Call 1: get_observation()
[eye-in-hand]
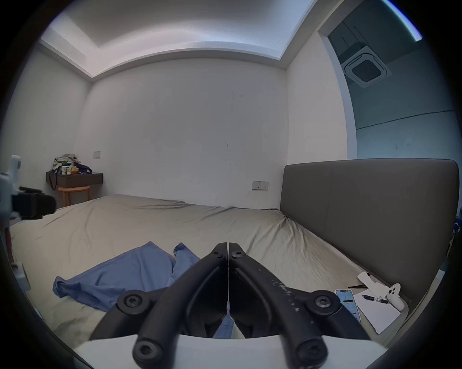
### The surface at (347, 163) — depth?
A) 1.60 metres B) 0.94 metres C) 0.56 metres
C

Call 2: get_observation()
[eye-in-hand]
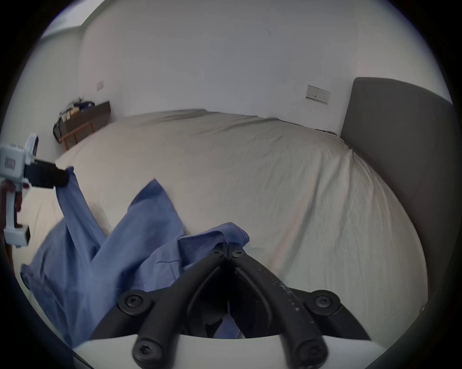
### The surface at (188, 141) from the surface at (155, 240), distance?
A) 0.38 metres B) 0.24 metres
A

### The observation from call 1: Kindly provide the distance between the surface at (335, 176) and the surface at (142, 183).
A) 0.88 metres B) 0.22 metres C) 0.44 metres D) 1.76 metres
D

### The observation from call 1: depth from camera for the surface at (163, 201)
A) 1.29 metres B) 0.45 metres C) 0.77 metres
A

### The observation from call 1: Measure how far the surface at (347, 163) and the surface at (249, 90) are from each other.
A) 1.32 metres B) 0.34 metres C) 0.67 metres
A

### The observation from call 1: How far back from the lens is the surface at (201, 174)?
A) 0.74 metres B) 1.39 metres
B

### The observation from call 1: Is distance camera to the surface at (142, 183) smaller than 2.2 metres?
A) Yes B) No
A

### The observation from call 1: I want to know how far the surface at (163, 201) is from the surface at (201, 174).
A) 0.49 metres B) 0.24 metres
A

